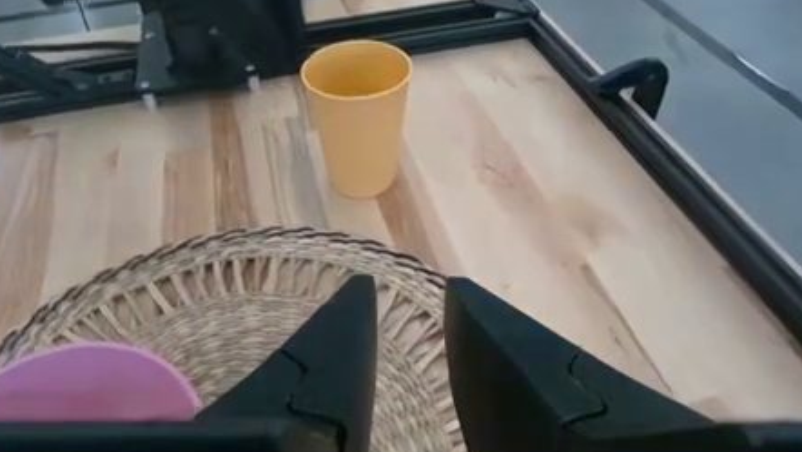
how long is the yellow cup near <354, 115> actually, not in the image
Around 4.8 in, longest side.
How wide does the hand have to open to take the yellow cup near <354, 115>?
Around 2.6 in, I'd say.
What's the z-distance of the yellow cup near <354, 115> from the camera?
Maybe 16.5 in.
